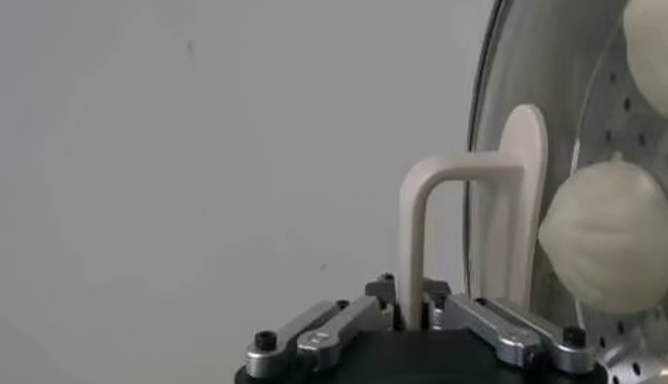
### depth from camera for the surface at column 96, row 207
493 millimeters

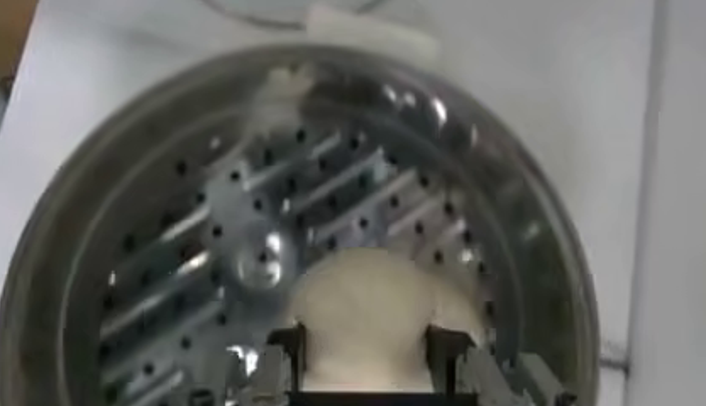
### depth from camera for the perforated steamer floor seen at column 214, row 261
332 millimeters

